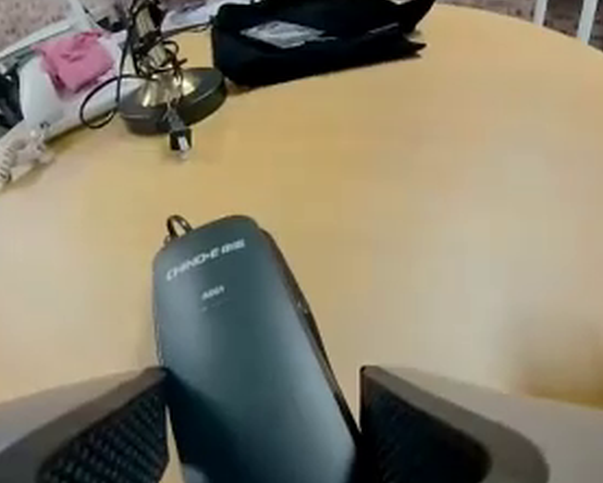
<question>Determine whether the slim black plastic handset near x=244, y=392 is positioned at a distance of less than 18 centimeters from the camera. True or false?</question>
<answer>True</answer>
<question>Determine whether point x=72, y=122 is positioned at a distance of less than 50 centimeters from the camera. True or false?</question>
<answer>True</answer>
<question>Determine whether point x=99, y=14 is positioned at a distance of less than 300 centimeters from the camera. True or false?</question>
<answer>True</answer>
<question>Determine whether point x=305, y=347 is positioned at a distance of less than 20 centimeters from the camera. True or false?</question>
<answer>True</answer>
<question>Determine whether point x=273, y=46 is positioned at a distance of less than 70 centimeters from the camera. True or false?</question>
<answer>True</answer>
